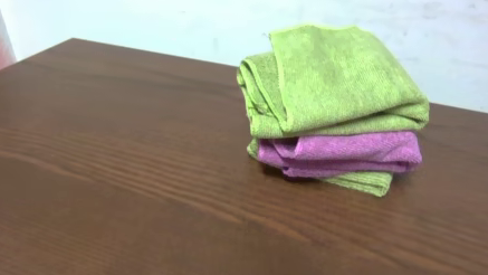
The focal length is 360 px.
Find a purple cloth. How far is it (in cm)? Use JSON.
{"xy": [347, 152], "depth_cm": 32.5}
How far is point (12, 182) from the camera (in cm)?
35.9
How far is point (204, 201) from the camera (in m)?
0.351
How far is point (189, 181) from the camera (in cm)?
37.3
